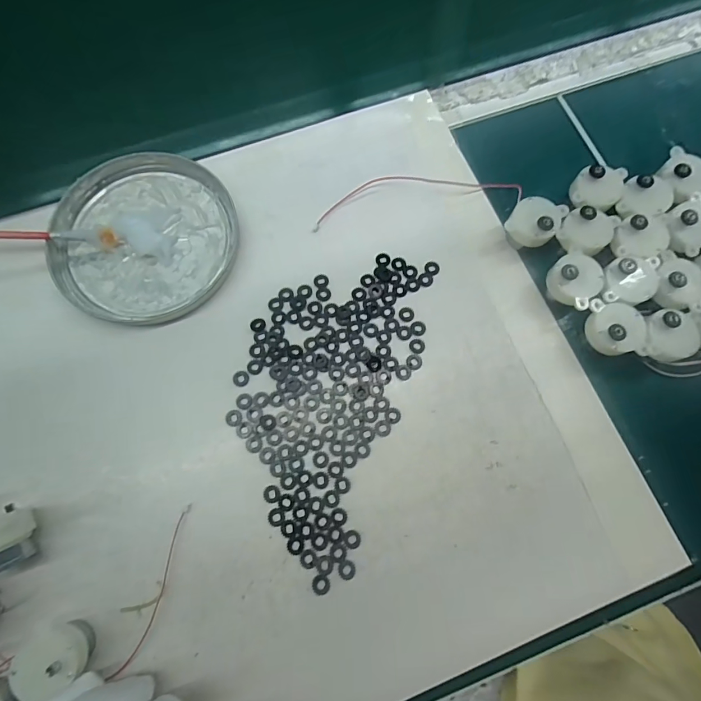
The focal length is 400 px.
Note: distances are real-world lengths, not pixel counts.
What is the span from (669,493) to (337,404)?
0.21m

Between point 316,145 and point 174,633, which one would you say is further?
point 316,145

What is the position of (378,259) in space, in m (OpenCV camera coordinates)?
(0.020, -0.066, 0.293)

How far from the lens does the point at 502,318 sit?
0.926 feet

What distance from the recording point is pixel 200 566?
0.24 m

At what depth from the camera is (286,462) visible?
0.836 ft

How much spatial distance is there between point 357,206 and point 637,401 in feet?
0.77

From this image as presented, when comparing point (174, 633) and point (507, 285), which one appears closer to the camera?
point (174, 633)

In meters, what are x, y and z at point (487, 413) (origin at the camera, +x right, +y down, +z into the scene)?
(0.090, 0.041, 0.264)

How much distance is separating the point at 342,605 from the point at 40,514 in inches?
7.34

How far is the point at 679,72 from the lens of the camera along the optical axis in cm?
33.6

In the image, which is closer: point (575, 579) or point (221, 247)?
point (575, 579)

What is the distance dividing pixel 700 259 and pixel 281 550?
328 mm

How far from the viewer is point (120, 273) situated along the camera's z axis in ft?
0.95

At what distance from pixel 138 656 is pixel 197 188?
0.999 ft

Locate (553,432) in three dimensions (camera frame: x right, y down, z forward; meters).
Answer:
(0.131, 0.053, 0.260)

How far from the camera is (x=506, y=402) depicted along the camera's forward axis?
266 millimetres

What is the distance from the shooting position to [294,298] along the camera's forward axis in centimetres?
28.5

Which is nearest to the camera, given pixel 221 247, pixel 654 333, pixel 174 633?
pixel 174 633

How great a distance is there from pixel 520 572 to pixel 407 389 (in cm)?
12.5

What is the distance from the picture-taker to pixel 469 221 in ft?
0.98

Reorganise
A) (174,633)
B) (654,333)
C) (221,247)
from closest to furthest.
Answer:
1. (174,633)
2. (654,333)
3. (221,247)

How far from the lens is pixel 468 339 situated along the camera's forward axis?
278mm
